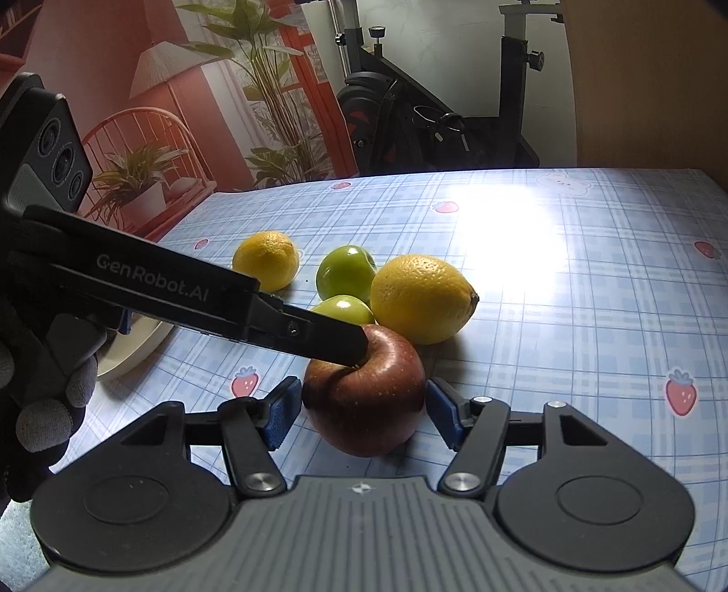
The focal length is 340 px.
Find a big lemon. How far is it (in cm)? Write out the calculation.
Position in the image: (421, 297)
Edges: (378, 272), (465, 323)
Size in pixels = √((465 - 378)² + (323 - 272)²) = 101 px
True size ≈ 5.5 cm
Depth = focal length × true size / size in pixels = 340 × 5.5 / 101 = 18.5 cm
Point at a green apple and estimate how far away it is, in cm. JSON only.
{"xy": [347, 270], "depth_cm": 22.8}
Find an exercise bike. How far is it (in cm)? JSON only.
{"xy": [400, 128], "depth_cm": 98.6}
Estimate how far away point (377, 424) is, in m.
0.117
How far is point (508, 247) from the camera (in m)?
0.246
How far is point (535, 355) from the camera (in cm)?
17.1
